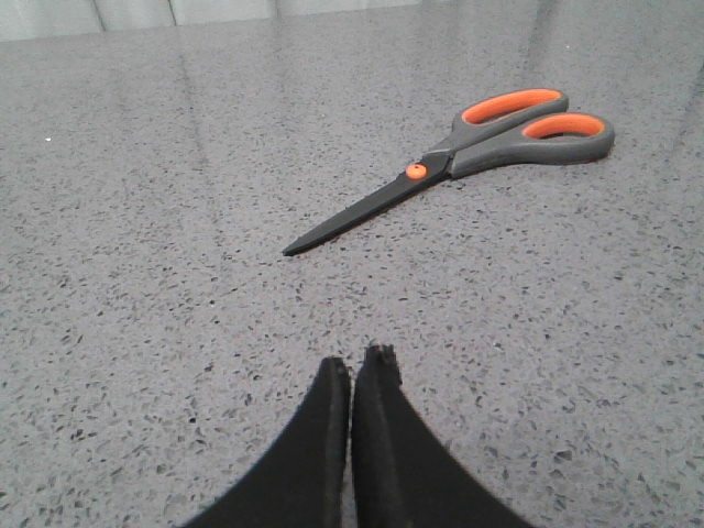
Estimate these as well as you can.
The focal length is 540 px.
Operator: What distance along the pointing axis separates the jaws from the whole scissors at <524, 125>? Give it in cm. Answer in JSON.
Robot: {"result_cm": 19.2}
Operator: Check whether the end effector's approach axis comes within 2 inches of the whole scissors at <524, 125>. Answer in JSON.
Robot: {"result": false}
